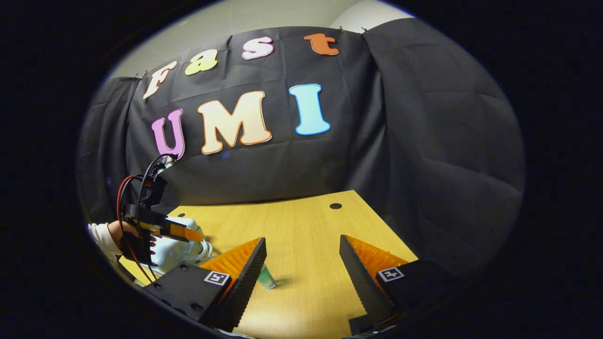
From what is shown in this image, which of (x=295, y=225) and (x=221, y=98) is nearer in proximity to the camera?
(x=295, y=225)

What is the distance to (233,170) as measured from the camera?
712mm

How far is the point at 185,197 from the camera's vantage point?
730 millimetres

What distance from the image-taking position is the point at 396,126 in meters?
0.700

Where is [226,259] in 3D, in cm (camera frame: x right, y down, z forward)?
(-6.0, 7.7, 9.3)

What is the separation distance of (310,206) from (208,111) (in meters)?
0.762

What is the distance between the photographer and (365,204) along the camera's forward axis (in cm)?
63.4

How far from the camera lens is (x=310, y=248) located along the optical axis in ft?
1.386

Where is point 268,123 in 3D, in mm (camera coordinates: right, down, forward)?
(-161, -282, 688)

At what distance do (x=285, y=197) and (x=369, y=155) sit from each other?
54.2 centimetres

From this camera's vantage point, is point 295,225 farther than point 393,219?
No

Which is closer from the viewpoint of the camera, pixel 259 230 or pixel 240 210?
pixel 259 230

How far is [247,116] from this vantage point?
0.665 m

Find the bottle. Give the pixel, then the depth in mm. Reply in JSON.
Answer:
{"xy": [266, 277], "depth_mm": 248}

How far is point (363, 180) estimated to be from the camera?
81.9 centimetres

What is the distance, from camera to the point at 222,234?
1.686 feet

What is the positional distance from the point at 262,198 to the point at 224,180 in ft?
0.775

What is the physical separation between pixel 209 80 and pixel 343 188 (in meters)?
1.065
